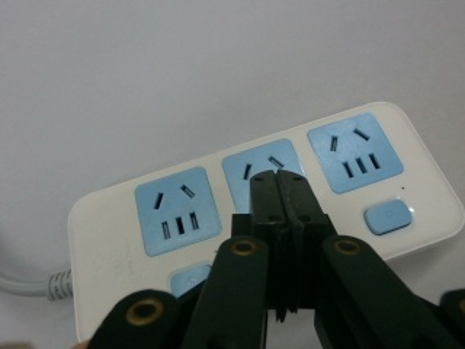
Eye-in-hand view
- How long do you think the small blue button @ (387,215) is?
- 1.8 centimeters.
